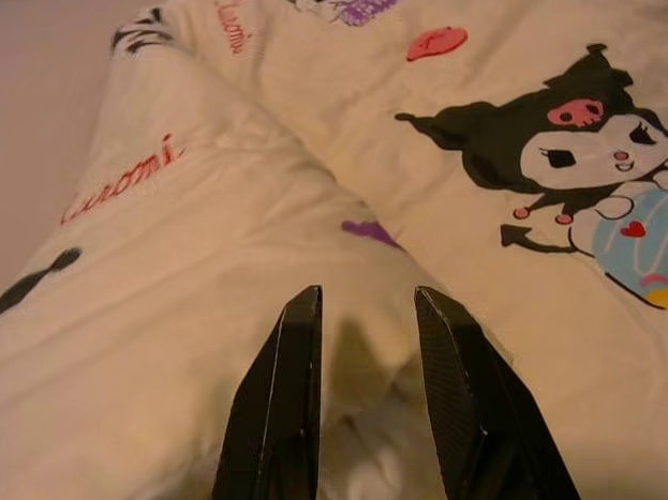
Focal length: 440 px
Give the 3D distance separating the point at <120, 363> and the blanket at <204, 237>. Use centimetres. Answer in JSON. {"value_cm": 8.1}
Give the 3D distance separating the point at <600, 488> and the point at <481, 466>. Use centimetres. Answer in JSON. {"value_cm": 16.0}
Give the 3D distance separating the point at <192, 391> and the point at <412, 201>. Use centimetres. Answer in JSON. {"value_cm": 24.3}
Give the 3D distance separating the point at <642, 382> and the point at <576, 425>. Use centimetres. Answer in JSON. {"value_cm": 3.9}
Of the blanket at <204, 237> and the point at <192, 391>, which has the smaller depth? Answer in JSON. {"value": "point at <192, 391>"}
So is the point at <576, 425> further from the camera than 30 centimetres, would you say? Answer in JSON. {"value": false}
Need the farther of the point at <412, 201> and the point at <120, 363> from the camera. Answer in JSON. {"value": "point at <412, 201>"}
